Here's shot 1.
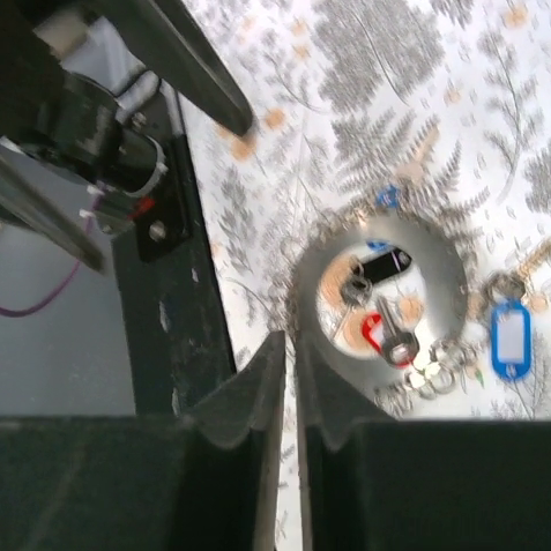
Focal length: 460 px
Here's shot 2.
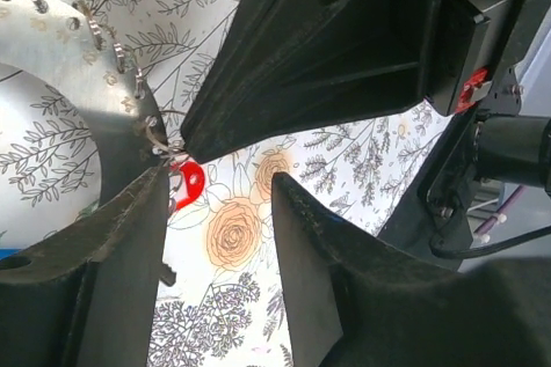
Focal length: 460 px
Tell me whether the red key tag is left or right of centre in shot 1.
right
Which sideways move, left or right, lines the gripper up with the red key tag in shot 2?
left
